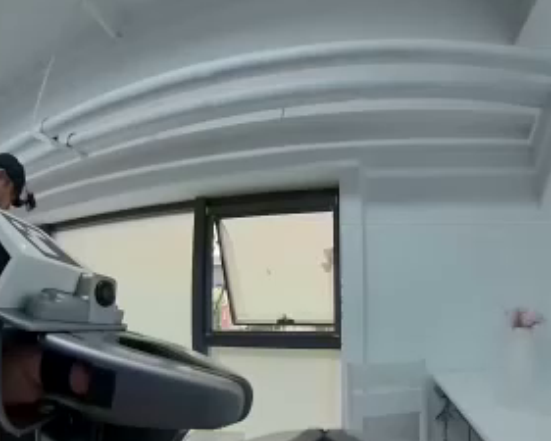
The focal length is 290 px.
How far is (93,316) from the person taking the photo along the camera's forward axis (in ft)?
0.562

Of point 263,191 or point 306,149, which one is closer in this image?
point 306,149

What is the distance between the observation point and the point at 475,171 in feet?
4.368

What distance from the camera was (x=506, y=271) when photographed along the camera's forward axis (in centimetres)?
114.3

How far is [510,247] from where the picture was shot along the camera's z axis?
1169 millimetres

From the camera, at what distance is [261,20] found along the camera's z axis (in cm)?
173.5

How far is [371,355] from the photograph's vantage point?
1.223 metres

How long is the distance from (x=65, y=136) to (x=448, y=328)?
2.423 metres

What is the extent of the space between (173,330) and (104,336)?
6.274 feet

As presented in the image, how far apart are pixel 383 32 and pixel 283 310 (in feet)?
5.440

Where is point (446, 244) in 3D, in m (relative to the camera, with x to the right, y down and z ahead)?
(0.808, 0.086, 1.273)

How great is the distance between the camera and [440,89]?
117.7 centimetres

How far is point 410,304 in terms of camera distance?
1.240 metres

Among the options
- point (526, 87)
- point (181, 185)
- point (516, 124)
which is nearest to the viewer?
point (526, 87)

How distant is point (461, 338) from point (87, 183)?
2.557m

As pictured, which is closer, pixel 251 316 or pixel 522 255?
pixel 522 255

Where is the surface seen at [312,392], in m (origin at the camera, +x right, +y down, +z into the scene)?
(0.191, 0.956, 1.454)

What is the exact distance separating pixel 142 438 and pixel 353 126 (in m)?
1.618

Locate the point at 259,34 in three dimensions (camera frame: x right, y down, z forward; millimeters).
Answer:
(-114, -1101, 1701)

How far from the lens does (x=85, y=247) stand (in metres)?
2.347

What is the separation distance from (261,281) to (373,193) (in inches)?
32.92

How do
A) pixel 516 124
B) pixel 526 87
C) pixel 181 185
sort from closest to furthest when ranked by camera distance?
pixel 526 87
pixel 516 124
pixel 181 185

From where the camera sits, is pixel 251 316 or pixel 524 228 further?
pixel 251 316
